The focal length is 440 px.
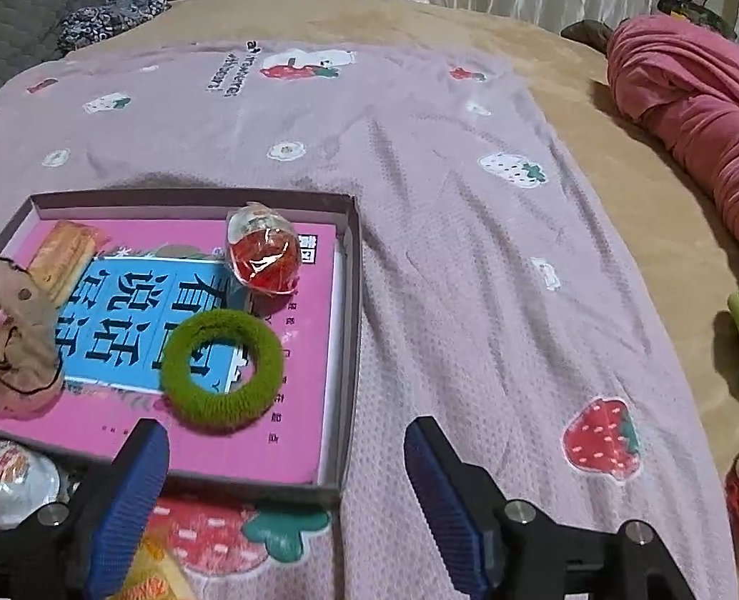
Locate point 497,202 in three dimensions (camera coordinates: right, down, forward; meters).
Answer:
(0.124, -0.091, 0.398)

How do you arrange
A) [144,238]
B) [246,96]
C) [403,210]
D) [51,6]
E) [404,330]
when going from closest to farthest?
[404,330] < [144,238] < [403,210] < [246,96] < [51,6]

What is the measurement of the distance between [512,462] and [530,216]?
0.245m

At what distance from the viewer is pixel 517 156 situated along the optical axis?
1.536ft

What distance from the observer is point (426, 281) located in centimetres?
32.3

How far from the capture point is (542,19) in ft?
6.833

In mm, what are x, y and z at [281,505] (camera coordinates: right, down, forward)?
(-44, 110, 212)

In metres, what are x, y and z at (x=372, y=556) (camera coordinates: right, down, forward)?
(0.006, 0.124, 0.189)

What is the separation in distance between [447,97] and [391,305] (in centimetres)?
38.9

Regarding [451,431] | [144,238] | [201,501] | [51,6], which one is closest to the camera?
[201,501]

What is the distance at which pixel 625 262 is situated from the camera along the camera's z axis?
0.369 metres

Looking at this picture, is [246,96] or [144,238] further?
[246,96]

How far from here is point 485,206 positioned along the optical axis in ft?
1.282

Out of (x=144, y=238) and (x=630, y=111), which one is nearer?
(x=144, y=238)

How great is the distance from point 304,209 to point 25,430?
266 millimetres

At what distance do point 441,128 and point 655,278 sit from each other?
11.39 inches

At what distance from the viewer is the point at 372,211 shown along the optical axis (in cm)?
36.6

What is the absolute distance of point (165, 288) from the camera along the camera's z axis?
0.969ft

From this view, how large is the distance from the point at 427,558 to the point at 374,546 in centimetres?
2.8

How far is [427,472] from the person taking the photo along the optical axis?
0.330 ft

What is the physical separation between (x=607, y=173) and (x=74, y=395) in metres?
0.617

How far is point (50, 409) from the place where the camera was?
21.8 cm

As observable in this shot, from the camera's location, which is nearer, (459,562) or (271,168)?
(459,562)
